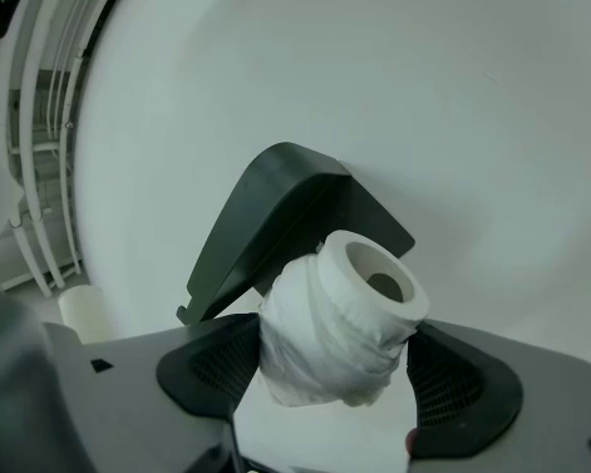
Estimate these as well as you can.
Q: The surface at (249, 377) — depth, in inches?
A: 3.3
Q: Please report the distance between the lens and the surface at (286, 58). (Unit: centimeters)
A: 12.7
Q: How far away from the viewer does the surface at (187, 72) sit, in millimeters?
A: 177
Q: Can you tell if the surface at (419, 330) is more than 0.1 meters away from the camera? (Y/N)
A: N
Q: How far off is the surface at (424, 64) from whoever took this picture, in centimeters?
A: 8.5
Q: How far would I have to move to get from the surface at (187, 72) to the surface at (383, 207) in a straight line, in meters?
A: 0.278
